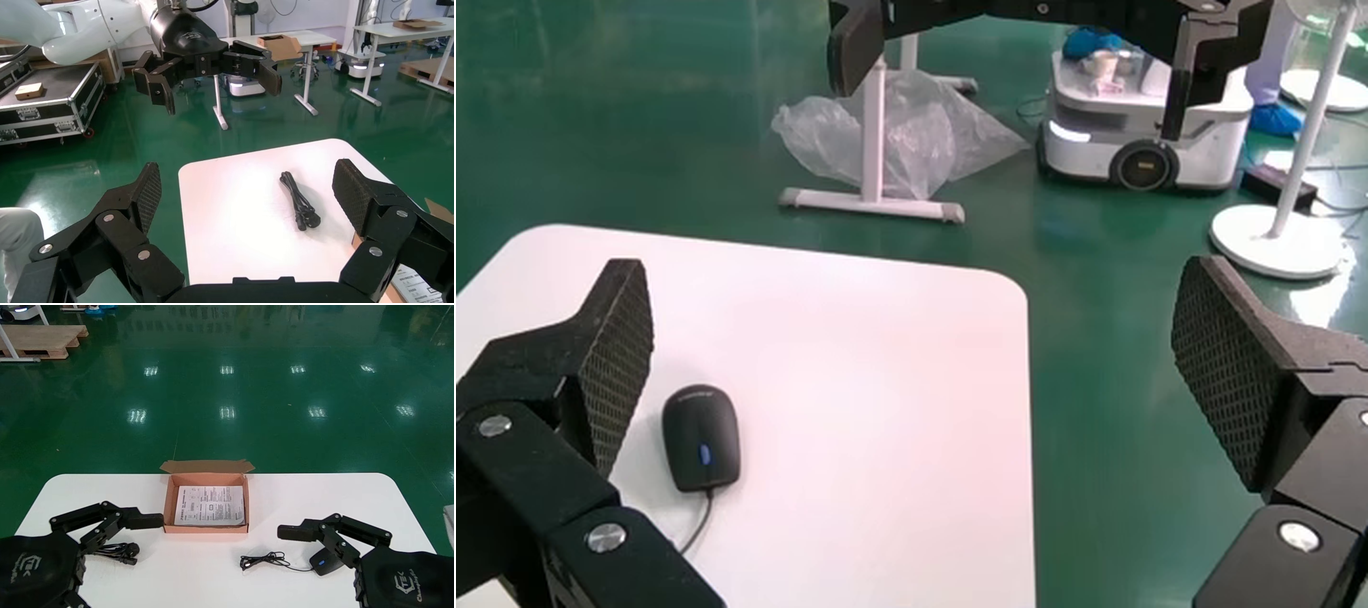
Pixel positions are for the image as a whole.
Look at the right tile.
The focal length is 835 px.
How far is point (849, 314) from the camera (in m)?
0.844
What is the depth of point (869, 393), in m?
0.751
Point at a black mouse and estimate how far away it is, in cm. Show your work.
Location: (699, 437)
Opposite edges: (663, 440), (738, 440)
Apparent size = 738 - 663 = 75 px
Actual size: about 5.7 cm
Distance from the camera = focal length * actual size / apparent size = 835 * 5.7 / 75 = 63.5 cm
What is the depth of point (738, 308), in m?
0.846
